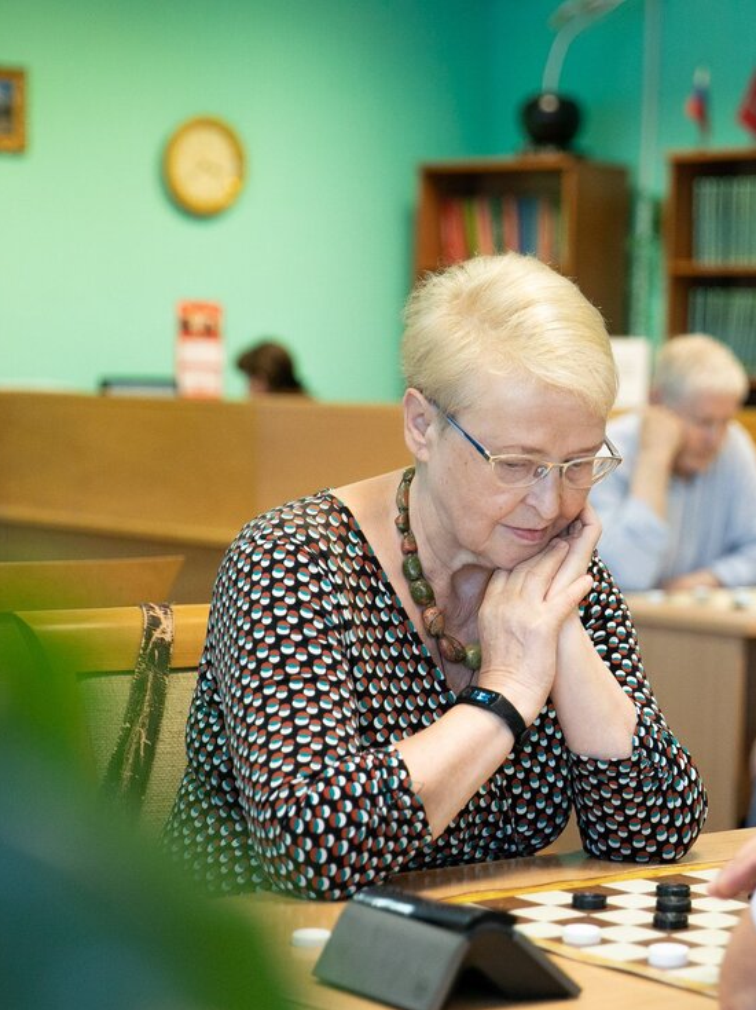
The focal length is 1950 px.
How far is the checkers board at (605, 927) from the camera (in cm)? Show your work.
Edge pixels: (456, 897), (719, 967)
Real span ≈ 23.3 cm
Span in pixels = √((719 - 456)² + (967 - 897)²) = 272 px
Distance from the camera = focal length · real span / span in pixels = 1950 · 23.3 / 272 = 167.0 cm
